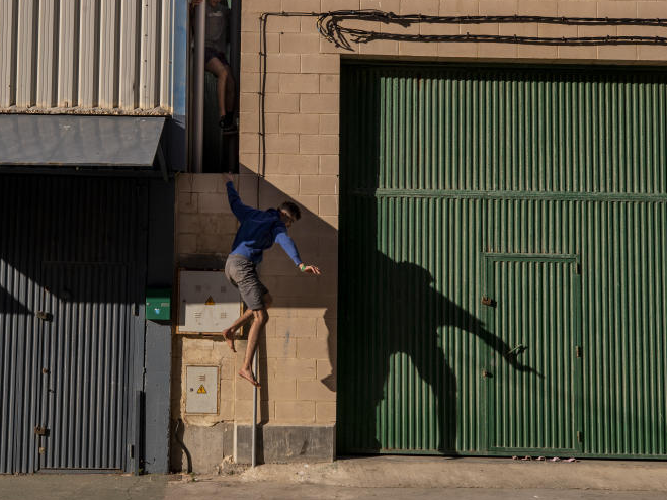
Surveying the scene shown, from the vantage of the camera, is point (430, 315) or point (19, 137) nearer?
point (19, 137)

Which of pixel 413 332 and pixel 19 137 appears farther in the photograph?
pixel 413 332

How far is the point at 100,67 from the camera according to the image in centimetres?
853

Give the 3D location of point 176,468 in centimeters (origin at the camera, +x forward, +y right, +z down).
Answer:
(848, -164, 228)

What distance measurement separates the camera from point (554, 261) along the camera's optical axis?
360 inches

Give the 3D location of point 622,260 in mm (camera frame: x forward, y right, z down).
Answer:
(9202, 3163, 116)

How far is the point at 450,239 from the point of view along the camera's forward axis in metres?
9.08

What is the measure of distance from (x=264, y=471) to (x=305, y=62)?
434 centimetres

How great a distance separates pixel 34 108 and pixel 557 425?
6546 millimetres

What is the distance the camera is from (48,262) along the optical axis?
330 inches

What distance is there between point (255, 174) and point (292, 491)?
3.25 meters

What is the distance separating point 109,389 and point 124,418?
34 cm

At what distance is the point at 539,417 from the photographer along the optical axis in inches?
357

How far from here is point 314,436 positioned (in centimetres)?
855

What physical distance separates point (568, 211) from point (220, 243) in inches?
151

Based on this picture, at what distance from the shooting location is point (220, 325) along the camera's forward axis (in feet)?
27.9

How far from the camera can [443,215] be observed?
9079 millimetres

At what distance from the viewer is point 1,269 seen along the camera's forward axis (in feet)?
27.4

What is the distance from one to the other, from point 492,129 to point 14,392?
586 centimetres

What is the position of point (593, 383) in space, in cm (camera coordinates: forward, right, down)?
(910, 281, 144)
